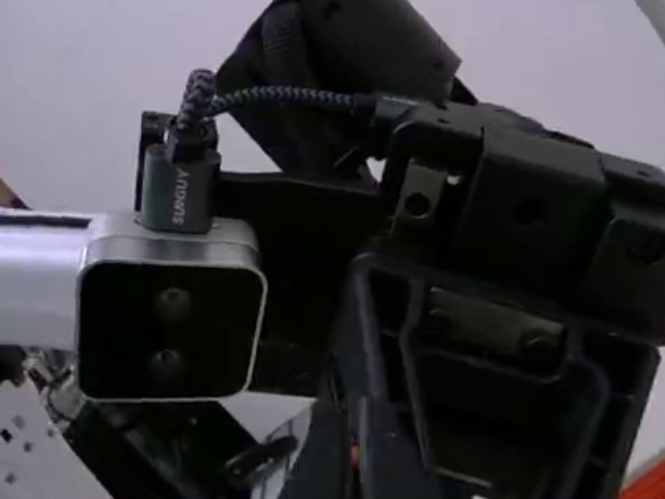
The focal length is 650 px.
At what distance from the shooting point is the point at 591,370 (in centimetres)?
12.3

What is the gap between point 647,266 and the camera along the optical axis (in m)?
0.13

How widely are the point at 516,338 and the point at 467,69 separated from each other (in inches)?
28.62

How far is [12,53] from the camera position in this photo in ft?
2.58

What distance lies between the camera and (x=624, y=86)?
811mm

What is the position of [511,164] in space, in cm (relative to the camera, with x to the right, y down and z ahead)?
(3.6, -1.7, 12.9)

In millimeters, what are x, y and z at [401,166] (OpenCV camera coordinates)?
(15, -18, 138)

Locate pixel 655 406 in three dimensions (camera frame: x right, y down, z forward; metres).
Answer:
(0.269, 0.130, 0.534)

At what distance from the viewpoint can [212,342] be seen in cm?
15.4

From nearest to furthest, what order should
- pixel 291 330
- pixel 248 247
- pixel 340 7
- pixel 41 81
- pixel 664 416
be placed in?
pixel 248 247 < pixel 291 330 < pixel 340 7 < pixel 664 416 < pixel 41 81

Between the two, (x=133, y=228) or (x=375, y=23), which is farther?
(x=375, y=23)

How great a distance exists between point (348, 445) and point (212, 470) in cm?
219.7

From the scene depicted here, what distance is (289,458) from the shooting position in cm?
84.7

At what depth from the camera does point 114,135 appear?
2.680 ft

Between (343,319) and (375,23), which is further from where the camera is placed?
(375,23)

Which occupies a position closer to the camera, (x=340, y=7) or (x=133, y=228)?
(x=133, y=228)

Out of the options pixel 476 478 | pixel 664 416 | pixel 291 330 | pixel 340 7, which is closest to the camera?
pixel 476 478

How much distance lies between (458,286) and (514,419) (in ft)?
0.10

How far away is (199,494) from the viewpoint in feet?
7.09

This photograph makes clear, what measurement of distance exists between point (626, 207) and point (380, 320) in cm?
5.5

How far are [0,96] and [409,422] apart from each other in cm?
84.4

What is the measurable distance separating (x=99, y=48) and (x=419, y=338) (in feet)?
2.54

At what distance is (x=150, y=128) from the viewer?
0.16 m
